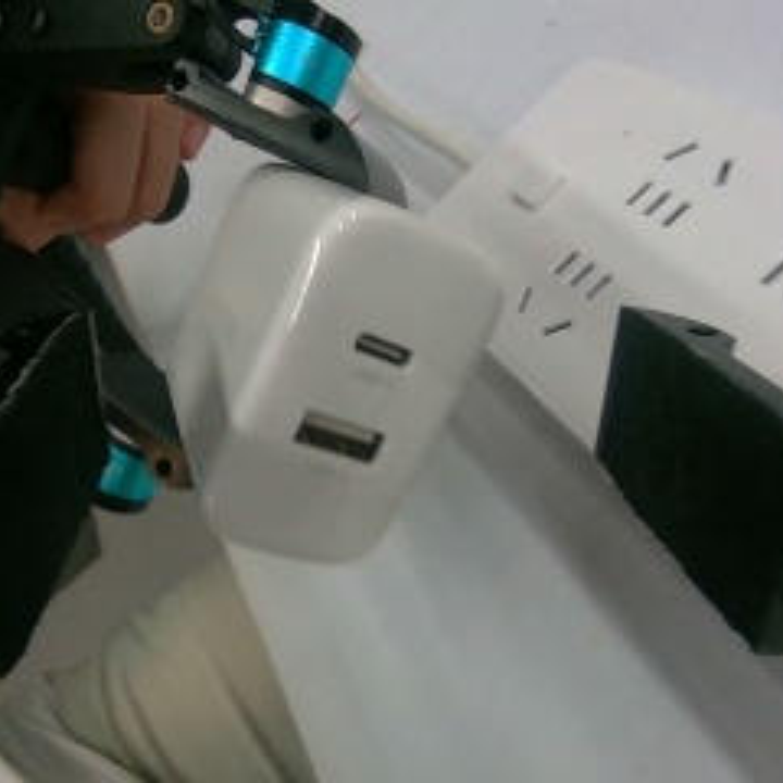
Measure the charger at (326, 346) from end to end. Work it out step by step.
True size ≈ 4.7 cm
Edges: (243, 542), (387, 206)
Size in pixels = sqrt((387 - 243)^2 + (542 - 206)^2) = 366 px
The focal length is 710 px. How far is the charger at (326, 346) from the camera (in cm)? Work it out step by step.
Depth = focal length * true size / size in pixels = 710 * 4.7 / 366 = 9.1 cm
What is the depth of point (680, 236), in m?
0.172
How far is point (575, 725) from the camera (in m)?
0.168
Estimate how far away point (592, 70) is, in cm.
21.1
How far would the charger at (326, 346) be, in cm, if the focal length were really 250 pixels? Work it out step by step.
Depth = focal length * true size / size in pixels = 250 * 4.7 / 366 = 3.2 cm
